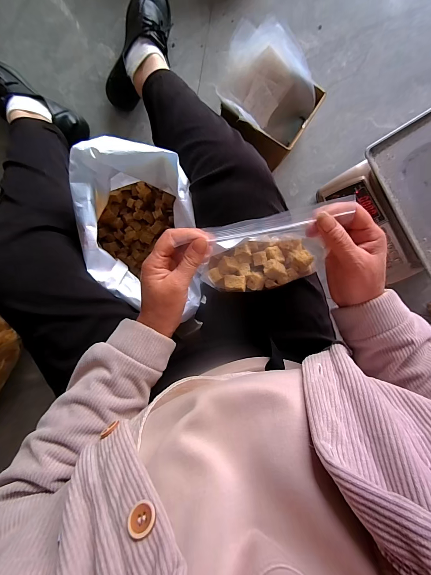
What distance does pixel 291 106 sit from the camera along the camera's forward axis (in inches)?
24.49

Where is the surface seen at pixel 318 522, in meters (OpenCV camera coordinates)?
(0.059, 0.135, 0.158)

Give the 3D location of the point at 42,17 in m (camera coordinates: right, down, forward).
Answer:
(-0.430, -0.669, 0.678)

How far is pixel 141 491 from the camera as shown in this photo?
0.563ft

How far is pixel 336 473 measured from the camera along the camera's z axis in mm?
151

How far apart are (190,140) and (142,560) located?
518 mm

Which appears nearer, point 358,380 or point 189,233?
point 358,380

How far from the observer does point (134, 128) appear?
668mm

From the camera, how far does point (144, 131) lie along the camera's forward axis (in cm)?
66.5

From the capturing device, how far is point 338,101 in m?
0.697

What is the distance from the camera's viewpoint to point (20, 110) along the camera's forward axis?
1.809 feet

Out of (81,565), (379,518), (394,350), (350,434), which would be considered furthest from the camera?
(394,350)

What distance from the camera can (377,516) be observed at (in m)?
0.132

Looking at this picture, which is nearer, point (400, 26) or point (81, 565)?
point (81, 565)

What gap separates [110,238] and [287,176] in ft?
1.519

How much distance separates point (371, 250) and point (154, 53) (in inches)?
23.20

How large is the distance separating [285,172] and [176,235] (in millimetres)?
516

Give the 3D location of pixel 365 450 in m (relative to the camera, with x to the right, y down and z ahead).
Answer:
(0.099, 0.108, 0.181)

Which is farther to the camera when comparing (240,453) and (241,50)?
(241,50)

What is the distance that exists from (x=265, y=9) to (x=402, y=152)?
1.550ft

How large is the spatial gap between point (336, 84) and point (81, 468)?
0.911 meters

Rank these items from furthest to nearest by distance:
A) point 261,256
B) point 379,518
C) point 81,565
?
point 261,256 > point 81,565 > point 379,518

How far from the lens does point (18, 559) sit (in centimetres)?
16.7
